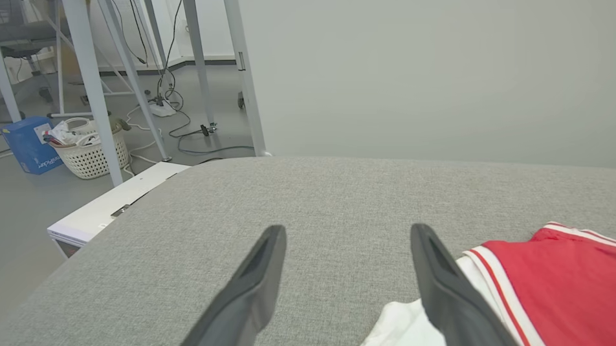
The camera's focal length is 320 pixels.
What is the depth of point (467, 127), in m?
0.59
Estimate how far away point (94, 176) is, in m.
1.19
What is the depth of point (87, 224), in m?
0.65
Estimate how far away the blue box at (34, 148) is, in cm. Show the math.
Real size ≈ 22.1 cm
Edges: (23, 118), (44, 173)
Apparent size = √((44 − 23)² + (173 − 118)²) = 59 px
Distance = focal length × real size ÷ apparent size = 320 × 22.1 ÷ 59 = 119.9 cm
